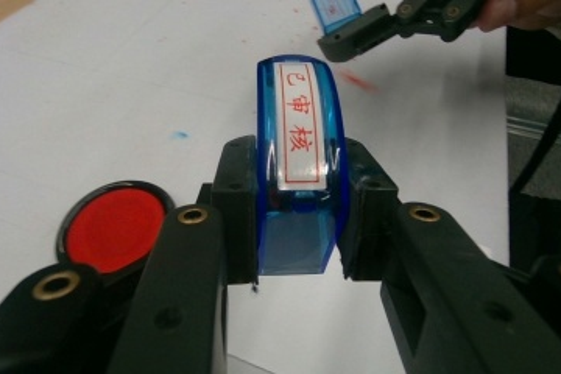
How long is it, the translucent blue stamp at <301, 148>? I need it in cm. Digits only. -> 6.7
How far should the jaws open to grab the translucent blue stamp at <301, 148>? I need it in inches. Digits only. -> 0.9
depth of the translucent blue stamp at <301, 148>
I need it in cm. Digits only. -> 9.2
